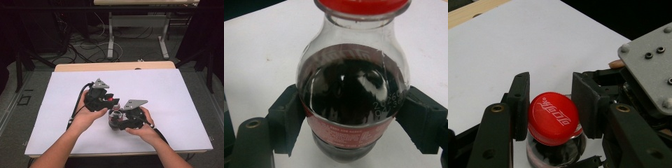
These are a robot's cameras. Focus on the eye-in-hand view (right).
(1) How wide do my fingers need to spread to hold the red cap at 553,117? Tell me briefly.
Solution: Maybe 2.7 centimeters.
